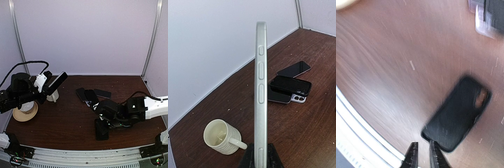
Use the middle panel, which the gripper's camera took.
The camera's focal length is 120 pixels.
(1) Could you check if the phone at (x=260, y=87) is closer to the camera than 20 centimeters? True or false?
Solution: True
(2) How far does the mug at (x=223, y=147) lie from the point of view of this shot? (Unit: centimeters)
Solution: 29.4
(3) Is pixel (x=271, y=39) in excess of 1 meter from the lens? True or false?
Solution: False
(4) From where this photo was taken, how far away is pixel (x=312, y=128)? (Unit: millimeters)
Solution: 308
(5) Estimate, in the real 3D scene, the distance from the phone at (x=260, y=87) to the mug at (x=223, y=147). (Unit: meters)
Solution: 0.298
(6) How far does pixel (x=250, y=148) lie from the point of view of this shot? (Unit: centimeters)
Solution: 7.9
